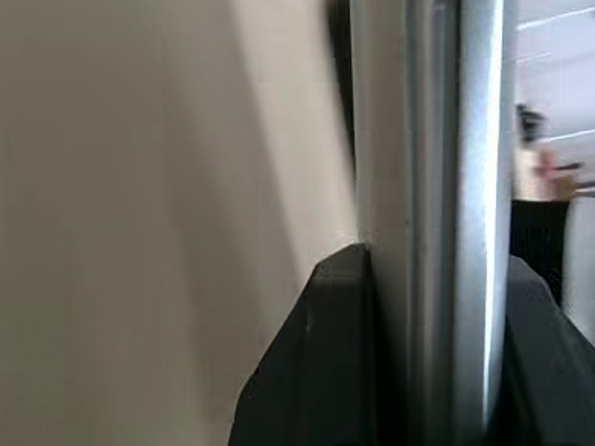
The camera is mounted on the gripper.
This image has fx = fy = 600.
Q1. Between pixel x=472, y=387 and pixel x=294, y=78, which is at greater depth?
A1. pixel x=294, y=78

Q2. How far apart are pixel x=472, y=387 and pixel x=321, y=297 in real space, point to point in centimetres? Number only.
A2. 2.1

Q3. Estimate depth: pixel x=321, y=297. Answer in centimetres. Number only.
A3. 7.3

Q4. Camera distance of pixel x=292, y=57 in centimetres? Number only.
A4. 33.0

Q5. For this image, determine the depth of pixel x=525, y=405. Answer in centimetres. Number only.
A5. 5.8

